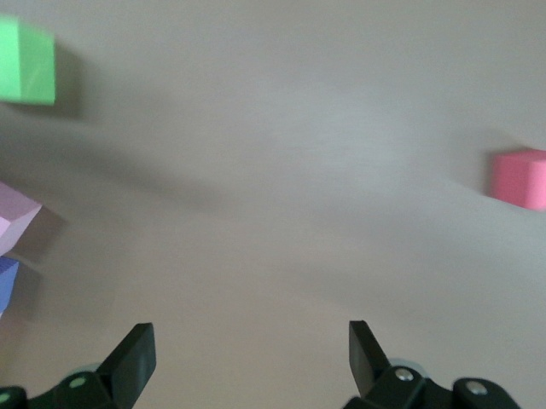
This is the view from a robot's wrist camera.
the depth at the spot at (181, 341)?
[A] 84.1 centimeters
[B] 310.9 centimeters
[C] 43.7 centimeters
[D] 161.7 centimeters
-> [C]
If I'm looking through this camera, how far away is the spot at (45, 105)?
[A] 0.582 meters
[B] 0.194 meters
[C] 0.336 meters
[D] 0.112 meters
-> [C]
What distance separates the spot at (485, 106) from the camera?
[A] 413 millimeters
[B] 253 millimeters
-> [A]
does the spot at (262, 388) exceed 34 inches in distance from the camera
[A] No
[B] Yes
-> [A]
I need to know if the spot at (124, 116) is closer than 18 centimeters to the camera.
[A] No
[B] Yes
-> [A]
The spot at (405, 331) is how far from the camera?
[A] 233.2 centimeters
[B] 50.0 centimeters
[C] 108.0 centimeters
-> [B]
